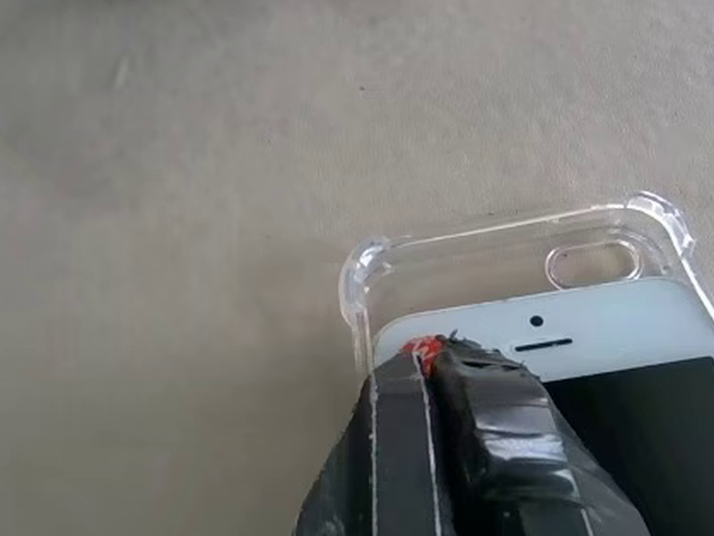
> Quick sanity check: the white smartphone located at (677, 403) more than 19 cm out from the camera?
No
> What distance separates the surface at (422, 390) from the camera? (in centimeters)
7.6 cm
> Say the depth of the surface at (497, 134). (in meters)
0.137 m
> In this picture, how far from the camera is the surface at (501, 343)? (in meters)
0.103 m
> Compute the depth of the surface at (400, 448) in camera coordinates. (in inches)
2.6 in
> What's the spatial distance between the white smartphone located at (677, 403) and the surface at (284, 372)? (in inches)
2.4 in
